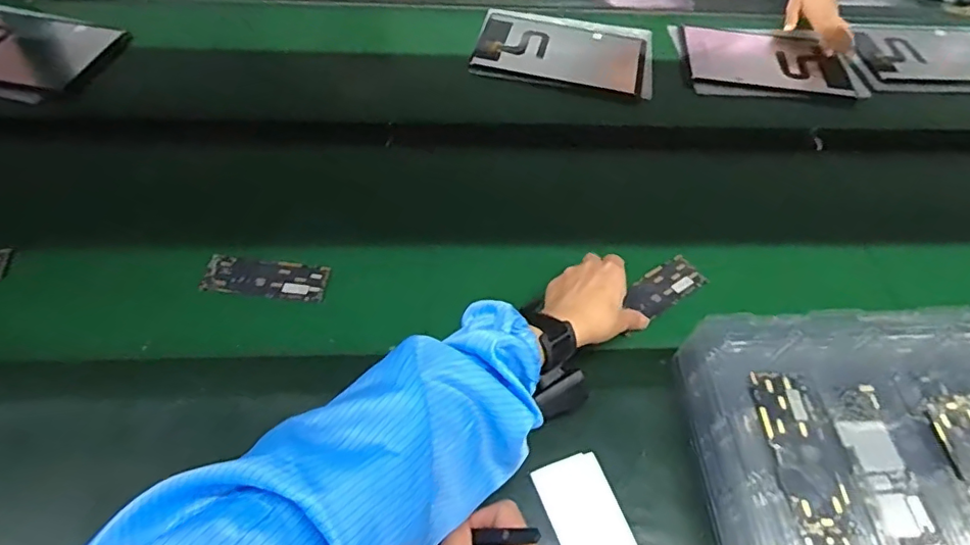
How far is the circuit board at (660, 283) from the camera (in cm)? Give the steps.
Edge pixels: (627, 308), (691, 264)
Real span ≈ 8.3 cm
Apparent span = √((691 − 627)² + (308 − 264)²) = 78 px
Focal length ≈ 570 px
Depth = focal length × real span / apparent span = 570 × 8.3 / 78 = 60.7 cm
